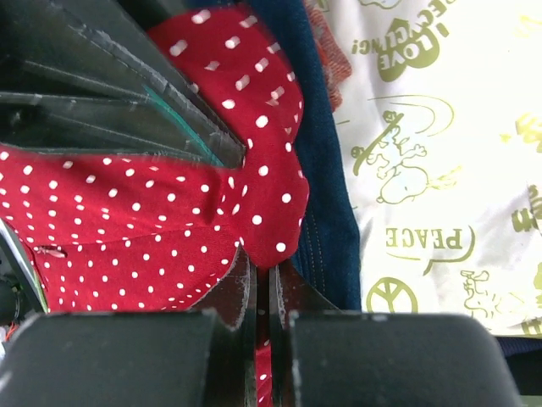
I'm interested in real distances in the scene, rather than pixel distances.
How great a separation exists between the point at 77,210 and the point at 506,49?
226 millimetres

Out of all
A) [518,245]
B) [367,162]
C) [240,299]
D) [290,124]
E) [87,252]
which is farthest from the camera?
[367,162]

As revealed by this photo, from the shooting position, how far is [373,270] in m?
0.203

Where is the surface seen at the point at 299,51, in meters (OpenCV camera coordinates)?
(0.016, -0.080, 0.172)

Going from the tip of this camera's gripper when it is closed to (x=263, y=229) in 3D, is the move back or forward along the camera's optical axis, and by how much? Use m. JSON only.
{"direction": "back", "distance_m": 0.040}

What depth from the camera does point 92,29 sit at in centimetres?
8.2

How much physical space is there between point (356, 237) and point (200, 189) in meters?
0.108

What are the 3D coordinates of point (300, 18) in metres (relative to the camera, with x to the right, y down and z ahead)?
(0.016, -0.094, 0.166)

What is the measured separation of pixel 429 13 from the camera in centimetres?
16.8

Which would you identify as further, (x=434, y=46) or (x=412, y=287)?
(x=412, y=287)

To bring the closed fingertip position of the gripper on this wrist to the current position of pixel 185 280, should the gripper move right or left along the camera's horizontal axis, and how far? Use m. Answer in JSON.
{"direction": "left", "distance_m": 0.040}

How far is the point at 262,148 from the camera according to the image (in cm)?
10.9

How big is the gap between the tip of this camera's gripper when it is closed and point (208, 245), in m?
0.028

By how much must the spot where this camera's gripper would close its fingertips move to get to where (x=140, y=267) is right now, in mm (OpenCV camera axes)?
(-66, 13, 25)

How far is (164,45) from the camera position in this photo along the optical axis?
4.31 inches

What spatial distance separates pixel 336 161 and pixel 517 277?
10.7 centimetres

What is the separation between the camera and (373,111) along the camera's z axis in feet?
0.679

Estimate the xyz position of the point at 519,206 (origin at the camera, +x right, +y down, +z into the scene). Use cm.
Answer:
(12.3, 0.1, 16.1)

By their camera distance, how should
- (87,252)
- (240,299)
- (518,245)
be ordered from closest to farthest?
(240,299), (518,245), (87,252)

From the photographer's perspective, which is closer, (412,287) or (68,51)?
(68,51)

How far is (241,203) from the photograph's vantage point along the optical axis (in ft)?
0.383

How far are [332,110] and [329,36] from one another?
0.041m

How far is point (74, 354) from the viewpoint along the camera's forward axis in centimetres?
3.2

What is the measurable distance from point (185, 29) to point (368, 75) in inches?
5.15

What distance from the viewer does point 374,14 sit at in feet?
0.615

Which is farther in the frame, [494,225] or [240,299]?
[494,225]

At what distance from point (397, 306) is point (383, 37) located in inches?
6.18
